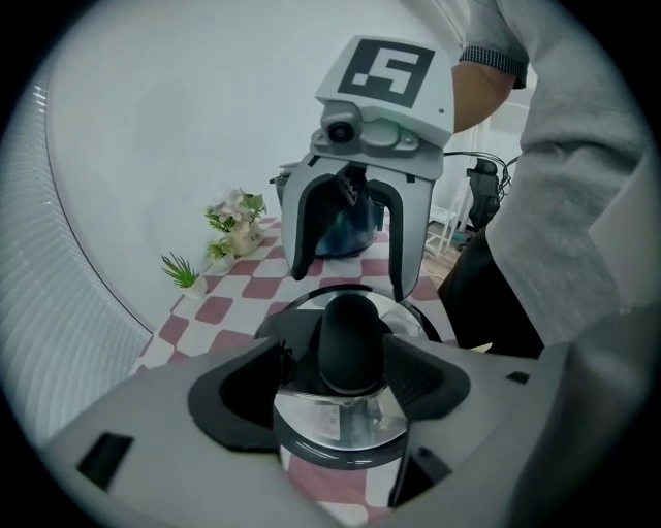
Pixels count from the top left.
The actual distance between the black knob @ (x=351, y=341) and pixel (x=301, y=287) is close to 209 mm.
The black knob @ (x=351, y=341) lies at roughly 119 mm from the camera.
Along the optical axis, pixel (x=224, y=149) lies beyond pixel (x=335, y=372) by 349 mm.
The camera sees pixel (x=220, y=308) at a depth of 276 mm.
Measured from the camera, the closer of pixel (x=337, y=395) and pixel (x=301, y=287) is pixel (x=337, y=395).
Pixel (x=426, y=164) lies at roughly 105 mm from the camera.
